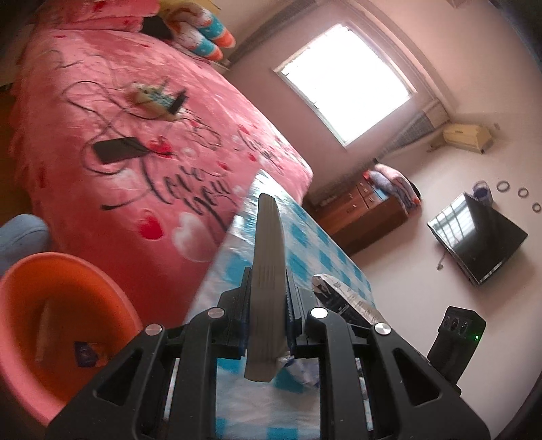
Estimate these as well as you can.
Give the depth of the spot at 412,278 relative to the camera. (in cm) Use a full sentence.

From the viewpoint of this photo, the spot at 412,278 is 106.8 cm away.

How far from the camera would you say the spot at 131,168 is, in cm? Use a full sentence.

The estimated depth of the spot at 131,168 from the camera is 33.8 cm.

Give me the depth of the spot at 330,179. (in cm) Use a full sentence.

The distance from the camera to the spot at 330,179 is 268.3 cm.

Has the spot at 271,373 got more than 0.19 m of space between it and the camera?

No.

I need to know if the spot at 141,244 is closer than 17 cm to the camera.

No.

